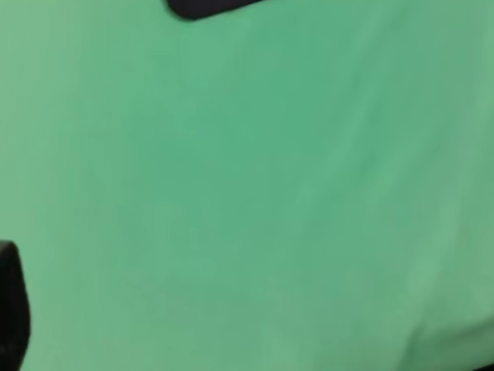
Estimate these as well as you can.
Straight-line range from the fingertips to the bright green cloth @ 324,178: 32.1 cm.
